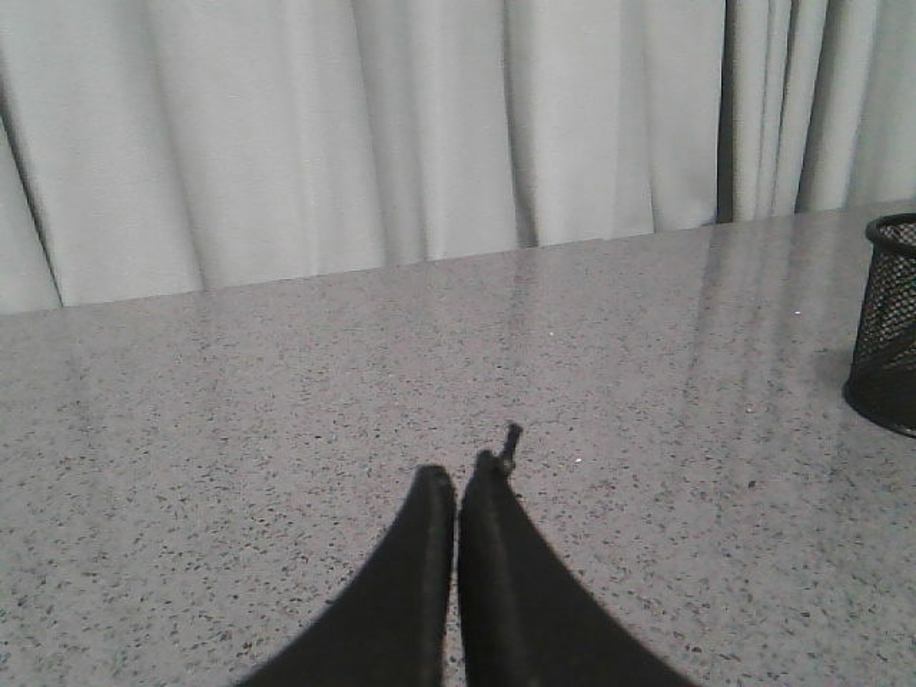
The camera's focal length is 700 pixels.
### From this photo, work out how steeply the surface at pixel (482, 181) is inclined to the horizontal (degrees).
90

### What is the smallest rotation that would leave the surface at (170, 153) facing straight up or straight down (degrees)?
90

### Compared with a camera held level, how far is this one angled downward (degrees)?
24

